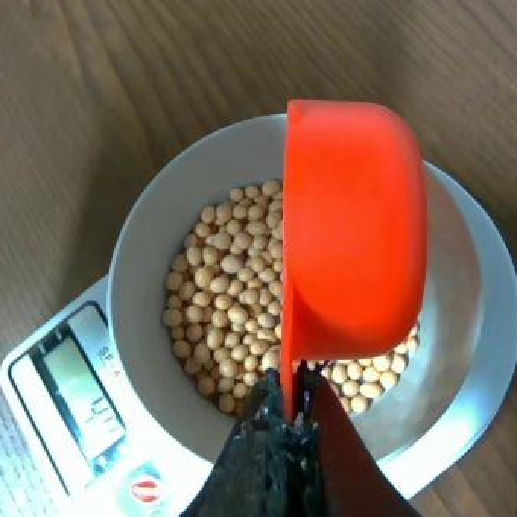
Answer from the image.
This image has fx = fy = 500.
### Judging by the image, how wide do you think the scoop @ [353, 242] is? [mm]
Roughly 27 mm.

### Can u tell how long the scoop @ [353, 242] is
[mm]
Roughly 53 mm.

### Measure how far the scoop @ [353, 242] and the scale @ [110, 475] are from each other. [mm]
Roughly 177 mm.

